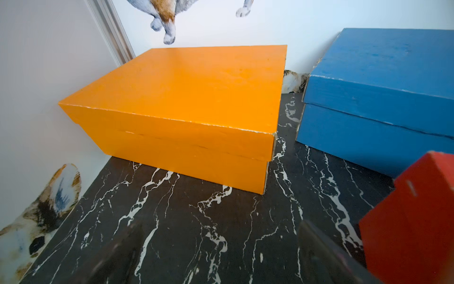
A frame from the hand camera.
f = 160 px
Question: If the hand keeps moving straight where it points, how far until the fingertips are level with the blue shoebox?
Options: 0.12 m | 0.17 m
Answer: 0.12 m

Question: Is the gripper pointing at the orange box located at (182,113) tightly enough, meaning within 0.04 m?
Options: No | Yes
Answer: No

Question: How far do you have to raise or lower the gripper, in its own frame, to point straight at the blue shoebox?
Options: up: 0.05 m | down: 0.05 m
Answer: up: 0.05 m

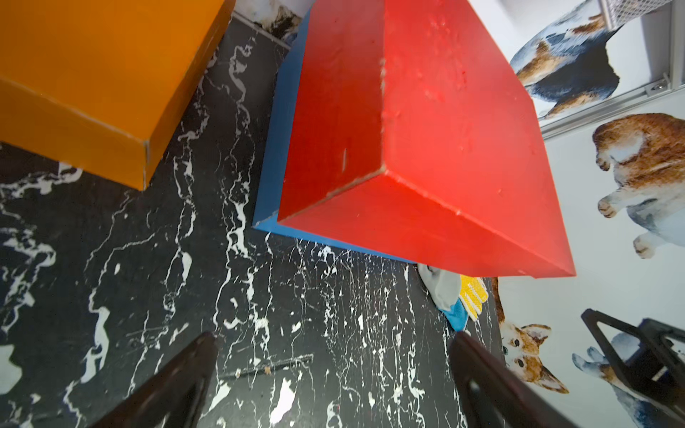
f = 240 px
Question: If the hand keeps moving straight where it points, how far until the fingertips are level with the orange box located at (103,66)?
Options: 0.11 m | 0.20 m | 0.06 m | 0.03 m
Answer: 0.11 m

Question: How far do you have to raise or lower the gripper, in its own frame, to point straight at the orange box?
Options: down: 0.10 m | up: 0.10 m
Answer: up: 0.10 m

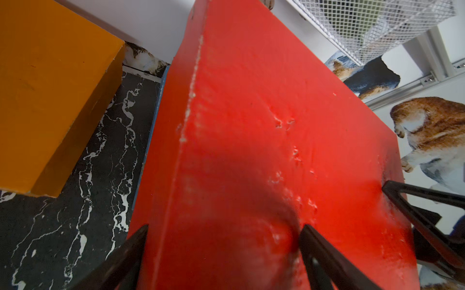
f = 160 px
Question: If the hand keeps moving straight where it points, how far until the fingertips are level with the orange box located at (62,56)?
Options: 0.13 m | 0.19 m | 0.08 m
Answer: 0.19 m

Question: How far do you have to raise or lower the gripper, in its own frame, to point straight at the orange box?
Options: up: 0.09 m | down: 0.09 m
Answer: up: 0.09 m

